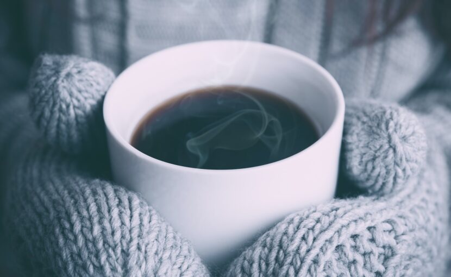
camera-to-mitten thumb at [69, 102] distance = 10 inches
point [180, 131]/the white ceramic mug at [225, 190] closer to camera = The white ceramic mug at [225, 190]
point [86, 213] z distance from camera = 10 inches
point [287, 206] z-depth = 9 inches
